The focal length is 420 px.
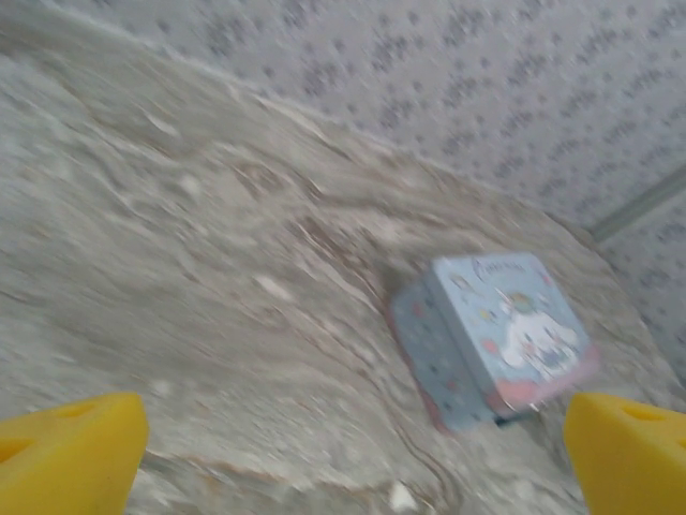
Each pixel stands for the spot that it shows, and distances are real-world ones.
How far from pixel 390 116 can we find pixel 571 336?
35.1 cm

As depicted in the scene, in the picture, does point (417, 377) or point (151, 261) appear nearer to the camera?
point (151, 261)

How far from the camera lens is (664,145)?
696 mm

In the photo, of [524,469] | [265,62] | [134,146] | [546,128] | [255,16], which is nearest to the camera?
[134,146]

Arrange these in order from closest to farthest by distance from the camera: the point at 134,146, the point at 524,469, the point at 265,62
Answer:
the point at 134,146
the point at 524,469
the point at 265,62

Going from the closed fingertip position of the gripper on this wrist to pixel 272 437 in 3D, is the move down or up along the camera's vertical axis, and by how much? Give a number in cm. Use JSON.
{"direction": "down", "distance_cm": 8.0}

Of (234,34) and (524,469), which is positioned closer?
(524,469)

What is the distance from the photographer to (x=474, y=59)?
0.517m

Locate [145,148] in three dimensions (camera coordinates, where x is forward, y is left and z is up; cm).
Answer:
(34.7, 16.9, 9.1)

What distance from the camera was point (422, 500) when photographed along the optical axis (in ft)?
0.982

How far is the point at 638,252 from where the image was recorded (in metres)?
0.798

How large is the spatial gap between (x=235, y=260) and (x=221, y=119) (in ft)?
0.554

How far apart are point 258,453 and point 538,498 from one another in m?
0.256

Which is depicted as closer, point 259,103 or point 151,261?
point 151,261

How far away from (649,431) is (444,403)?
27.9cm

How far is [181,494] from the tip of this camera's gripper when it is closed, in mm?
186

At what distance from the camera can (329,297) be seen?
0.362 metres

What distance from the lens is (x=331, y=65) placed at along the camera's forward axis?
495mm

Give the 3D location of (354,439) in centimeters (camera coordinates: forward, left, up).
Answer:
(29.9, -0.4, -12.9)

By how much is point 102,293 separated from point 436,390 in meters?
0.254

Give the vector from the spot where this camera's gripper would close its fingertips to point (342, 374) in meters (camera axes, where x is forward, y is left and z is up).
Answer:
(0.232, 0.006, -0.055)

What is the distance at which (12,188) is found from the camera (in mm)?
270

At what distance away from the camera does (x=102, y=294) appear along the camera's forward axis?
262mm

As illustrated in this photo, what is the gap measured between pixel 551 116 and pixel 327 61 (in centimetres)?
34.2

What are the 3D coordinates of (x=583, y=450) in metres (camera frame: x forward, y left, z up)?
(0.087, -0.049, -0.040)

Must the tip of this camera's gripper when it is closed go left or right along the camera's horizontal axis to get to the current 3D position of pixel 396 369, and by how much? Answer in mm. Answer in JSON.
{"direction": "right", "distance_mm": 39}

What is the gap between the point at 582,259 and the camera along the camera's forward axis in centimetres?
71.6
